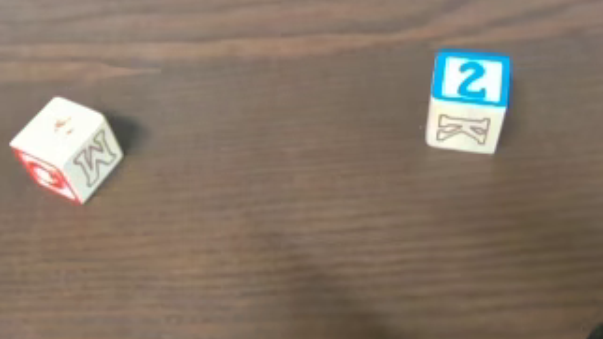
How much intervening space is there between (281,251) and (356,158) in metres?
0.055

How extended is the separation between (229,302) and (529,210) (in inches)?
4.84

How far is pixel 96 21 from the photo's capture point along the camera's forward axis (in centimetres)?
34.4

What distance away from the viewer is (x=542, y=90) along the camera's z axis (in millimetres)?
282

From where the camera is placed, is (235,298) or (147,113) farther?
(147,113)

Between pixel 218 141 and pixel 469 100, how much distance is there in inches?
4.43

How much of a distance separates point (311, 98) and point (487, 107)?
0.086 m

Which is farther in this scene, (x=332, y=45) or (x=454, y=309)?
(x=332, y=45)

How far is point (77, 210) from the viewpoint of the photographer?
263 mm

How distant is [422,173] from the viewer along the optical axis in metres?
0.260

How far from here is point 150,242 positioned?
0.821 feet

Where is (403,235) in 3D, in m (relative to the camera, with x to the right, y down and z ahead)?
(0.040, 0.026, 0.243)

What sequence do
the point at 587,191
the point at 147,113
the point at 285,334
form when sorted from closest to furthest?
the point at 285,334 → the point at 587,191 → the point at 147,113

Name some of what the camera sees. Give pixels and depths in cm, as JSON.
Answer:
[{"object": "dark wood-grain table", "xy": [300, 283], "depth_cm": 23.4}]

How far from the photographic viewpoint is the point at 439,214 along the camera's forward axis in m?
0.247

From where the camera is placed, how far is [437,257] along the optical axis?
23.6cm

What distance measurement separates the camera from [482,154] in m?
0.263

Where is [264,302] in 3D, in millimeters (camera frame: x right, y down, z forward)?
(-14, 50, 230)
